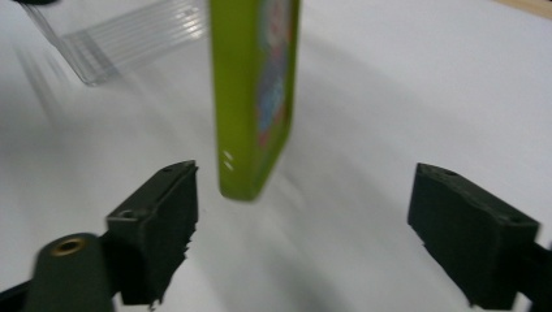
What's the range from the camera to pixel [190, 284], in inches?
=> ~5.7 in
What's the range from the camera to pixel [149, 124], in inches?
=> ~8.4 in
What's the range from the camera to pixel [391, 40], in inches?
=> ~10.1 in
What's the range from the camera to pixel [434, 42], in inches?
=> ~9.9 in
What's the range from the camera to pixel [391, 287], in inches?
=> ~5.5 in
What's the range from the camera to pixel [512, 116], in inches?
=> ~7.8 in
